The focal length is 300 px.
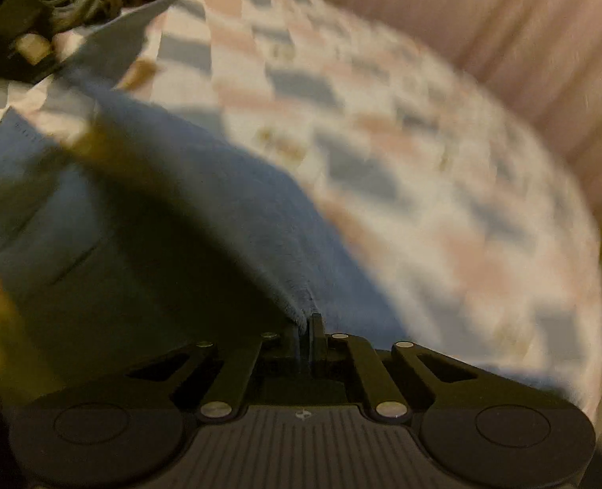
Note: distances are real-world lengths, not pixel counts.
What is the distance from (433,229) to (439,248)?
0.033m

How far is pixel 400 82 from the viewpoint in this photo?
0.666 metres

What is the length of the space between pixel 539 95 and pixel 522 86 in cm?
10.3

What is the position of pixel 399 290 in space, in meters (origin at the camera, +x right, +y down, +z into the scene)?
(0.121, 0.056, 0.350)

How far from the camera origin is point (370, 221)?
395mm

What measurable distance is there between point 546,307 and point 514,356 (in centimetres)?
13.4

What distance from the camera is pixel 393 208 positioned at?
1.382 feet

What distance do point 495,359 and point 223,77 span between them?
2.129ft

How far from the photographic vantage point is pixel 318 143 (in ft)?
1.425

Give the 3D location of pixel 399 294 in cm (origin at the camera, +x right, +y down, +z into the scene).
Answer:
(12.0, 6.1, 34.7)

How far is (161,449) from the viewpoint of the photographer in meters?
0.041

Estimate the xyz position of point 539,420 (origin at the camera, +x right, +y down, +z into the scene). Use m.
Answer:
(0.052, 0.038, 0.040)

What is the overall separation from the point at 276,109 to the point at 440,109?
47.0 centimetres

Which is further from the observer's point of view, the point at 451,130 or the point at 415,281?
the point at 451,130

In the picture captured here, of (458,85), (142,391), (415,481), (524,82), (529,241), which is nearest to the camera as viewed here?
(415,481)

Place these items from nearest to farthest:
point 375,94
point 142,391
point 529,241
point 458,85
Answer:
point 142,391 → point 529,241 → point 375,94 → point 458,85

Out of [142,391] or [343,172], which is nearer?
[142,391]

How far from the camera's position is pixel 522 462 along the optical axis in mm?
31

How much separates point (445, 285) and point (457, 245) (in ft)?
0.283

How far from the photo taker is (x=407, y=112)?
584mm

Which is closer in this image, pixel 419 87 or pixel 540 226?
pixel 540 226

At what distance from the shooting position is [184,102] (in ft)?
1.347

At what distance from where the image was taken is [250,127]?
1.351ft
